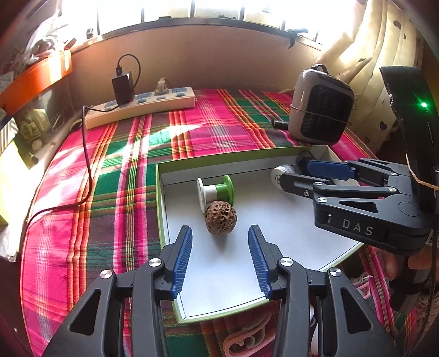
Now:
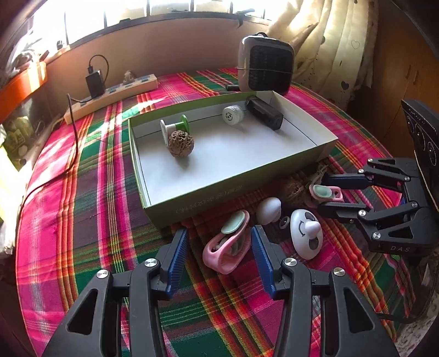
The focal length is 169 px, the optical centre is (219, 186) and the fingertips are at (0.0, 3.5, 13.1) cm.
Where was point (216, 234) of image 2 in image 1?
[237, 330]
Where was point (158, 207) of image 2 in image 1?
[193, 320]
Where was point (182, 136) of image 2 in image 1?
[225, 212]
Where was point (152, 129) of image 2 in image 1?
[185, 178]
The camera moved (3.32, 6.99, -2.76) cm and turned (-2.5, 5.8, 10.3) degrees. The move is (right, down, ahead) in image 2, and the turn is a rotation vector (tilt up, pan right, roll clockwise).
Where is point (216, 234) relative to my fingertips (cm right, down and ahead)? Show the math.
Same point in image 1: (237, 330)
Lens distortion: too large to triangulate
Depth by eye ≈ 13.8 cm
Right of the camera = (x − centre x) × depth ÷ focal length = (216 − 219) × 13.8 ÷ 169 = -0.2 cm
Down from the camera = (y − centre y) × depth ÷ focal length = (234 − 186) × 13.8 ÷ 169 = 3.9 cm
Offset = (right, down, depth) − fingertips = (-0.2, 3.9, 13.8) − (0.0, 3.5, 13.1) = (-0.2, 0.4, 0.7) cm
Between the fingers? maybe
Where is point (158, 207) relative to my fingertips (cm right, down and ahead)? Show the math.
Same point in image 1: (193, 320)
Lens distortion: too large to triangulate
Depth by eye ≈ 11.2 cm
Right of the camera ≈ -4.3 cm
Down from the camera ≈ 1.4 cm
Offset = (right, down, depth) − fingertips = (-4.3, 1.4, 11.2) − (0.0, 3.5, 13.1) = (-4.3, -2.1, -1.9) cm
Between the fingers? no
